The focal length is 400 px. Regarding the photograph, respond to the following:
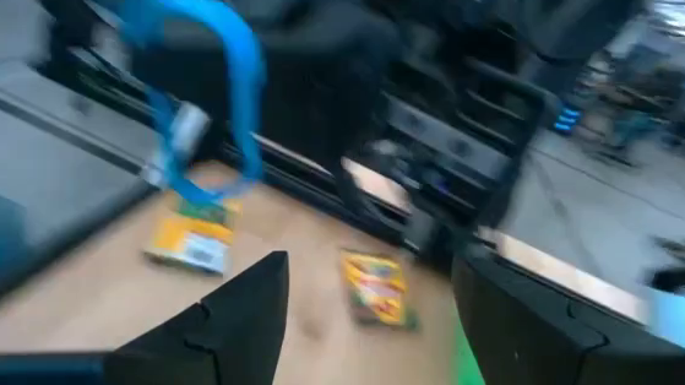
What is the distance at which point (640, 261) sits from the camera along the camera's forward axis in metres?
3.110

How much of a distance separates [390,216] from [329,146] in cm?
43.4

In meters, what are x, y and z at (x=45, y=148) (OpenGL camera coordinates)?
(-1.218, 0.178, -1.615)

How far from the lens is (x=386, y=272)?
1.563 ft

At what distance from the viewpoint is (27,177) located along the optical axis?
57.23 inches

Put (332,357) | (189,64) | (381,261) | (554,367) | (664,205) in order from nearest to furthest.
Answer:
1. (554,367)
2. (189,64)
3. (332,357)
4. (381,261)
5. (664,205)

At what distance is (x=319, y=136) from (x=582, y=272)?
708mm

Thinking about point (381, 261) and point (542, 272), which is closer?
point (381, 261)

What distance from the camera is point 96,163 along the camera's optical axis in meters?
1.662

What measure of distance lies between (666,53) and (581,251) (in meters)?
3.002

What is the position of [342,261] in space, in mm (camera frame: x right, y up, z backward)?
(0, -83, -478)

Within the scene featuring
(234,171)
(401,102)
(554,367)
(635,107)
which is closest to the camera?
(554,367)

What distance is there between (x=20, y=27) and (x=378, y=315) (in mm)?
2906

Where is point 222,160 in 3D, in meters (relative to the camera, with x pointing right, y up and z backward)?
(-0.168, 0.045, -0.557)

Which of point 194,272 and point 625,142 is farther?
point 625,142

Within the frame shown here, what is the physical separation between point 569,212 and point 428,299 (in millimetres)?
3473

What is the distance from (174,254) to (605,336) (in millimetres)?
375

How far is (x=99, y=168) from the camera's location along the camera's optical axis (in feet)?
5.392

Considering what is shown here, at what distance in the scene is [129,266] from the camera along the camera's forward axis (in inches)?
14.21

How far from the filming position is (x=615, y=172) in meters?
4.606

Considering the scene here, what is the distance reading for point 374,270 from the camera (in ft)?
1.542

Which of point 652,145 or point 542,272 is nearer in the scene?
point 542,272

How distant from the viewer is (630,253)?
3.179 meters
